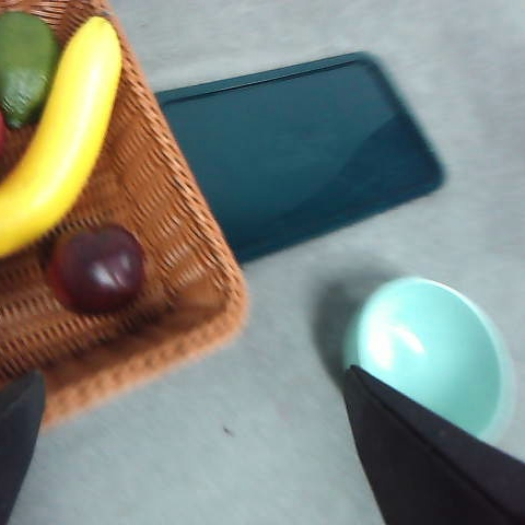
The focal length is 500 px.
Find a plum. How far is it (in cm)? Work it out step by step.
Position in the image: (97, 268)
Opposite edges: (49, 284), (144, 260)
Size in the image = √((144 − 49)² + (284 − 260)²) = 98 px
Actual size ≈ 5.8 cm
Distance from the camera = focal length × actual size ÷ size in the image = 500 × 5.8 ÷ 98 = 29.6 cm
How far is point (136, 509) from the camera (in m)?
0.32
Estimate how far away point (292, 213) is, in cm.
42.5
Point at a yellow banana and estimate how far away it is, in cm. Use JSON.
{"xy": [36, 176], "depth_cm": 31.8}
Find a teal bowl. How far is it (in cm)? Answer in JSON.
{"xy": [429, 350], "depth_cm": 41.6}
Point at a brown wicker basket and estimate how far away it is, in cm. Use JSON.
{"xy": [167, 197], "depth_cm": 34.7}
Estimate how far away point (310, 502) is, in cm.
35.1
